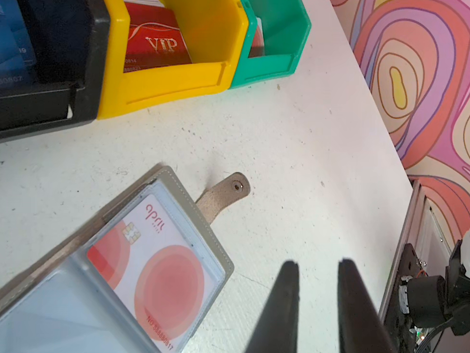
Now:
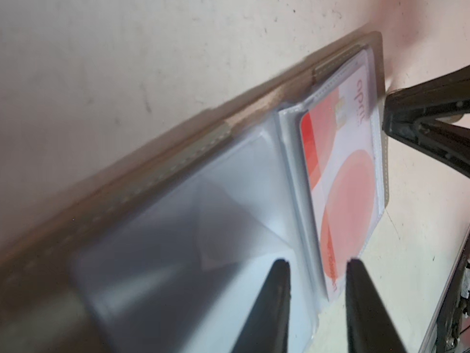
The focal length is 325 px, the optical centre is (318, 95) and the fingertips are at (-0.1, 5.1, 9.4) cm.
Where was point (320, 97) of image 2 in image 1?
[104, 232]
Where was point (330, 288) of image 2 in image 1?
[163, 348]
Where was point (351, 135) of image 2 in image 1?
[151, 241]
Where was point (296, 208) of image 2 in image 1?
[107, 303]
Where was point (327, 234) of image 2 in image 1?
[144, 312]
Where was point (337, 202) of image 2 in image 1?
[150, 288]
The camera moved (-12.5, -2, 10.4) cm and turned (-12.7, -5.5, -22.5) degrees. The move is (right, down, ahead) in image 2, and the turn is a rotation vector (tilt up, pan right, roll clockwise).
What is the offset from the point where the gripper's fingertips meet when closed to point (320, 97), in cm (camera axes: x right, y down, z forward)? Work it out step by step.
In image 1: (104, 232)
Lens distortion: small
Corrected for the turn = (104, 232) rotated by (12.7, 5.5, 22.5) degrees = (134, 74)
Shift in x = 134 - 320 = -186 px
Pixels from centre = 134 - 318 = -184 px
Depth = (focal length * move right - pixels from centre * move ahead) / shift = (325 * (-12.5) - (-184) * 10.4) / (-186) = (-4062.5 - (-1913.6)) / (-186) = -2148.9 / (-186) = 11.6 cm
Right of the camera = (x - centre x) * depth / focal length = (320 - 318) * 11.6 / 325 = 0.1 cm
Down from the camera = (y - centre y) * depth / focal length = (97 - 95) * 11.6 / 325 = 0.1 cm
From the fingertips = (right, down, depth) - fingertips = (0.1, 0.1, 11.6) - (-0.1, 5.1, 9.4) = (0.2, -5.0, 2.2) cm
Would the fingertips close on that exact spot? no
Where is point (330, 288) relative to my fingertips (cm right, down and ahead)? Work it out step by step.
In image 1: (163, 348)
Lens distortion: small
Corrected for the turn = (163, 348) rotated by (12.7, 5.5, 22.5) degrees = (155, 183)
Shift in x = 155 - 330 = -175 px
Pixels from centre = 155 - 318 = -163 px
Depth = (focal length * move right - pixels from centre * move ahead) / shift = (325 * (-12.5) - (-163) * 10.4) / (-175) = (-4062.5 - (-1695.2)) / (-175) = -2367.3 / (-175) = 13.5 cm
Right of the camera ≈ 0.5 cm
Down from the camera ≈ 7.5 cm
From the fingertips = (right, down, depth) - fingertips = (0.5, 7.5, 13.5) - (-0.1, 5.1, 9.4) = (0.6, 2.4, 4.1) cm
Would the fingertips close on that exact spot? no
